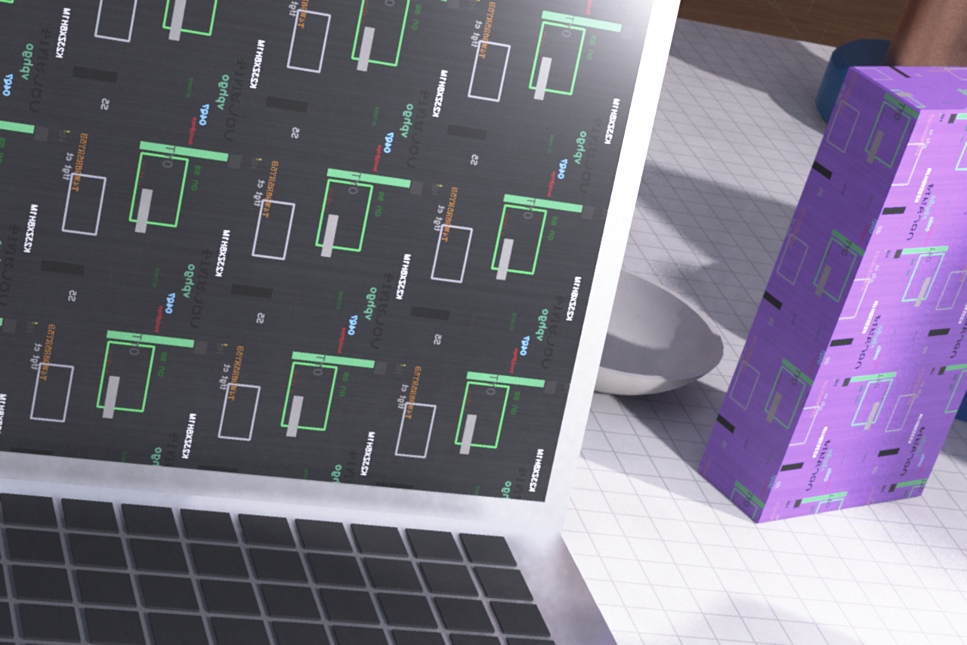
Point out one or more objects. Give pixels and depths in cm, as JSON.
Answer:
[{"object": "box", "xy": [858, 311], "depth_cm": 82.8}]

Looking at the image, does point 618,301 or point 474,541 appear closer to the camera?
point 474,541

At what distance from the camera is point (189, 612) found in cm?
69.0

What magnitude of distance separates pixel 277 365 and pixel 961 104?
256 mm

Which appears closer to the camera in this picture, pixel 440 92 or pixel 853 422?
pixel 440 92

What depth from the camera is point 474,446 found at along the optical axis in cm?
77.5

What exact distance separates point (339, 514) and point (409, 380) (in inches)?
1.95

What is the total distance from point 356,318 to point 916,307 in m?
0.222

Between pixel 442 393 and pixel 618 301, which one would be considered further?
pixel 618 301

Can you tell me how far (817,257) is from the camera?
829 mm

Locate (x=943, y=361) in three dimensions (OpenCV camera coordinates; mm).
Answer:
(173, 15, 877)

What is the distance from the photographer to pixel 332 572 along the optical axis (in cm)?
72.9

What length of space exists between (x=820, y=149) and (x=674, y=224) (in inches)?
10.83

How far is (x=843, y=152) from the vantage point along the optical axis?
2.679 ft

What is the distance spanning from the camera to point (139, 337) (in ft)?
2.384

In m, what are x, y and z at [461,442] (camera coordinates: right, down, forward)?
(-0.007, 0.040, 0.773)

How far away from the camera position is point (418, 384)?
76.2 centimetres

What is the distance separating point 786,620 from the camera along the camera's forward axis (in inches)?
31.75
